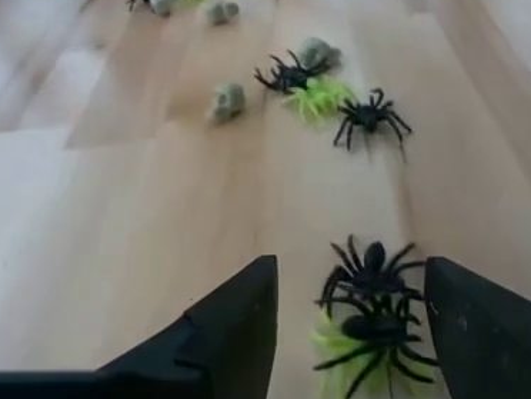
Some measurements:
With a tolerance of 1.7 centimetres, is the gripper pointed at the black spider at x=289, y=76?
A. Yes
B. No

B.

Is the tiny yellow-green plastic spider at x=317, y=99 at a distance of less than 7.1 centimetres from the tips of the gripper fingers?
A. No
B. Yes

A.

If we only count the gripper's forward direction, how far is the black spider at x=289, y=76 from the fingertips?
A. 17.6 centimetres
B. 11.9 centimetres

B.

